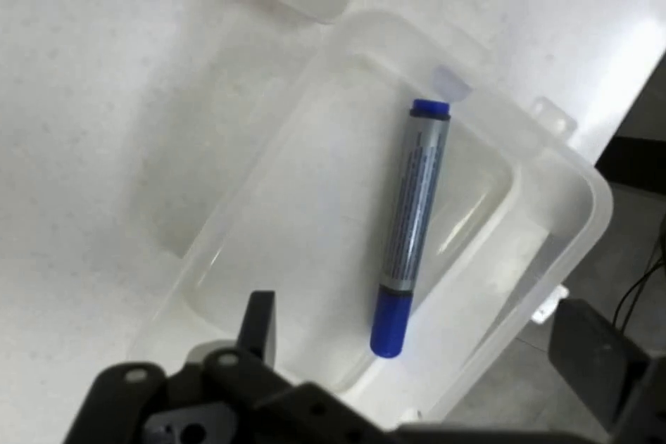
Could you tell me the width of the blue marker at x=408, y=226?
1.7 cm

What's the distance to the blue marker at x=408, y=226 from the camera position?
24.7 cm

